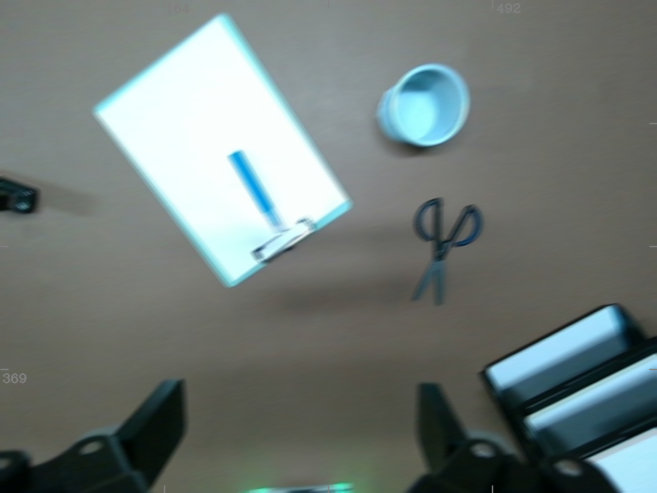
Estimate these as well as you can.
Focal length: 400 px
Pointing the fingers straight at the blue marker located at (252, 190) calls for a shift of 10 cm to the left and 9 cm up.
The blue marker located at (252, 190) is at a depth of 56 cm.
